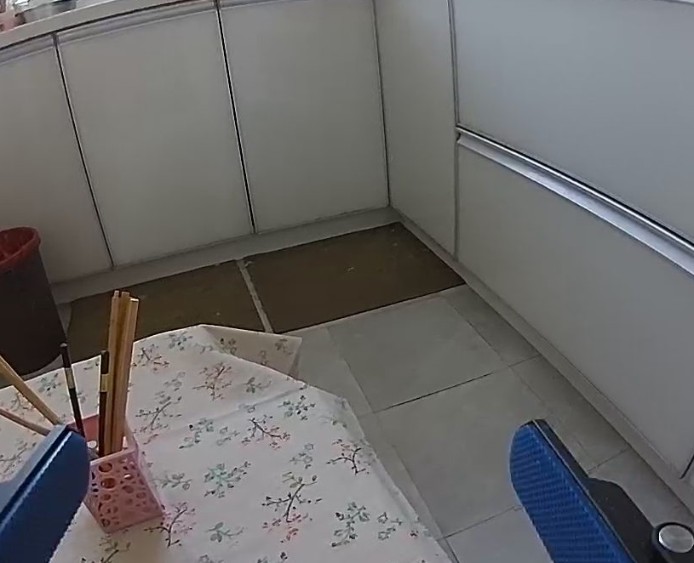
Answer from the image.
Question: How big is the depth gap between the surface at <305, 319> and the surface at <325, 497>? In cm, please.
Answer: approx. 73.4 cm

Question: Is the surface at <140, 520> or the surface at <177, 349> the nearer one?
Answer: the surface at <140, 520>

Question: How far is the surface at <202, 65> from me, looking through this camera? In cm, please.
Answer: approx. 118.1 cm

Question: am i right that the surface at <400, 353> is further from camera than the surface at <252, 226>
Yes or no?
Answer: no

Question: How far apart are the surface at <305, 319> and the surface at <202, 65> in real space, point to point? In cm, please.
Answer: approx. 67.2 cm

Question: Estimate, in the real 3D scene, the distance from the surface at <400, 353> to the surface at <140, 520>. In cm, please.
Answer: approx. 71.5 cm

